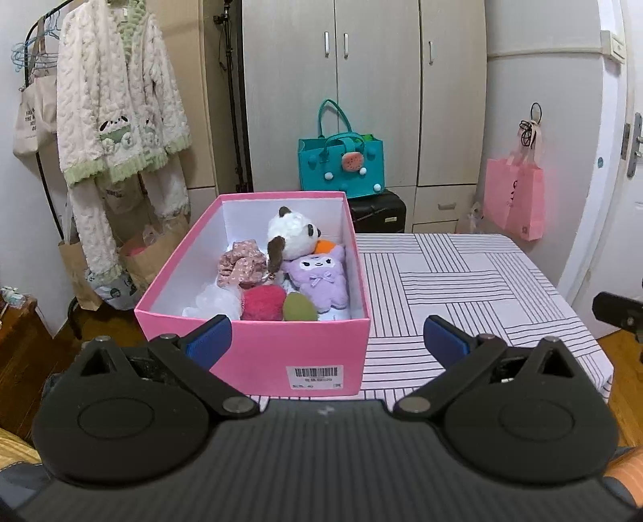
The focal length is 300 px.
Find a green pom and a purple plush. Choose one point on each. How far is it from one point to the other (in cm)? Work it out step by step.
Green pom: pixel (299, 307), depth: about 33.0 cm
Purple plush: pixel (322, 279), depth: about 37.7 cm
Difference in the image plane: about 3.6 cm
Depth difference = 37.7 - 33.0 = 4.7 cm
Straight-line distance = sqrt(difference in the image plane^2 + depth difference^2) = sqrt(3.6^2 + 4.7^2) = 5.9 cm
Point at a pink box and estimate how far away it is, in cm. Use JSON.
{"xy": [257, 353], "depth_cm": 22.9}
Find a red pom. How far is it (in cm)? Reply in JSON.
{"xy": [263, 303], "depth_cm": 34.0}
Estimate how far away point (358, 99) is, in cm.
102.1
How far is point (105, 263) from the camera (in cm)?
73.3
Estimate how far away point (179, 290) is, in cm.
30.7
